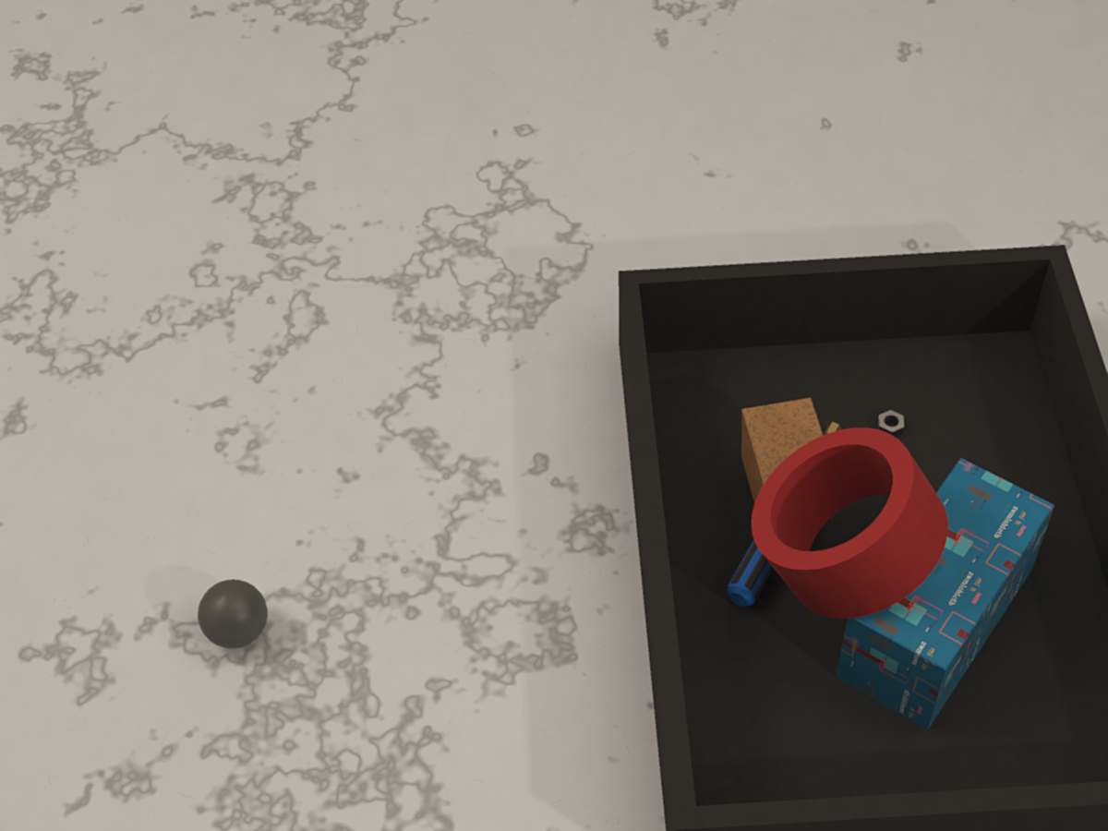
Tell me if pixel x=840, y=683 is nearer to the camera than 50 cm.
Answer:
no
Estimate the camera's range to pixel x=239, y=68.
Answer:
137.4 cm
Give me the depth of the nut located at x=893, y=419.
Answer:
111.5 cm
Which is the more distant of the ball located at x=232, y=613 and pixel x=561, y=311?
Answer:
pixel x=561, y=311
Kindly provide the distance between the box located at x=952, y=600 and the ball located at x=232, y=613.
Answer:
42.4 cm
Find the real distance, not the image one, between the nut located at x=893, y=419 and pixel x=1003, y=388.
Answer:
8.4 cm
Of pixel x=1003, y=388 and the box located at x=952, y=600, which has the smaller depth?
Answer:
the box located at x=952, y=600
